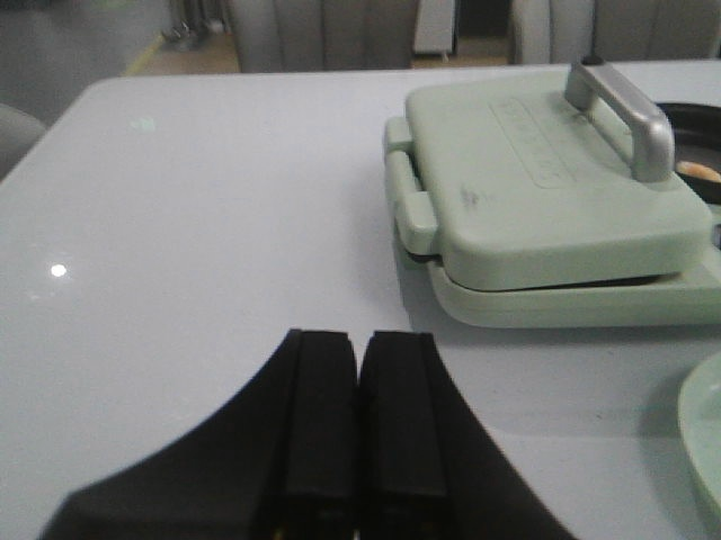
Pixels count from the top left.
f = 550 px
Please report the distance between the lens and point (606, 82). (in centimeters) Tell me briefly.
The camera is separated from point (606, 82) by 39.1 centimeters.
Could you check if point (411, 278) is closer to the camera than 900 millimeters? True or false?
true
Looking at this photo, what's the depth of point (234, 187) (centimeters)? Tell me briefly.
From the lens, point (234, 187) is about 58.4 centimeters away.
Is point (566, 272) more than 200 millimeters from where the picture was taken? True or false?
true
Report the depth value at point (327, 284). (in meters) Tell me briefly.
Point (327, 284) sits 0.450 meters from the camera.
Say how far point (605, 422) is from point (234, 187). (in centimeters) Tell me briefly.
A string stretched from point (605, 422) to point (234, 187) would measure 41.1 centimeters.
